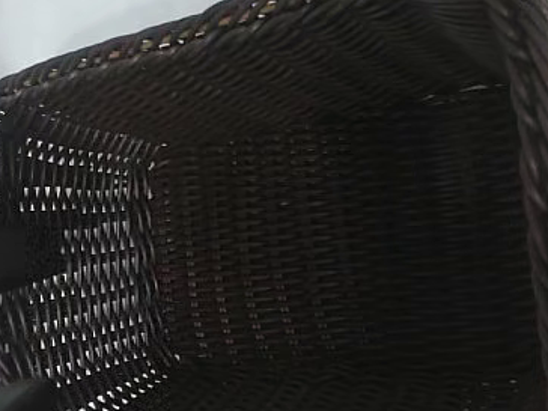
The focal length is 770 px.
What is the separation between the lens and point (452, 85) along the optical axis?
0.33m

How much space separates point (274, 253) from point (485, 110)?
0.12 metres

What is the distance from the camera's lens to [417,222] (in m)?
0.34

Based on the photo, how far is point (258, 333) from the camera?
1.277ft

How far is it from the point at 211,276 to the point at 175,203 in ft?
0.15

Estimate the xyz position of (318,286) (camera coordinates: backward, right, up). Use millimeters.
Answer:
(-372, 22, -40)

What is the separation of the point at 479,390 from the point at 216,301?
5.87 inches

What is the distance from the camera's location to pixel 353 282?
36.2cm

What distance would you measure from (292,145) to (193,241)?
79 millimetres

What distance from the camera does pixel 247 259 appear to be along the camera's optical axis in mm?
397

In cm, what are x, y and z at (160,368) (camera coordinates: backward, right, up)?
(-41.2, -6.0, -8.6)

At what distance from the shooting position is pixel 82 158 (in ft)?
1.31

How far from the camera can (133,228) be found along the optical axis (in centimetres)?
42.1

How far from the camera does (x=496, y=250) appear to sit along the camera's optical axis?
1.066 feet

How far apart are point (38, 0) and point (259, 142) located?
193mm

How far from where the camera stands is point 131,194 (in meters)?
0.42

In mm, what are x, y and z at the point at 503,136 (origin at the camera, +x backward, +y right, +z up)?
(-330, 99, 30)

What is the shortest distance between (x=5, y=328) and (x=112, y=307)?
5.8cm
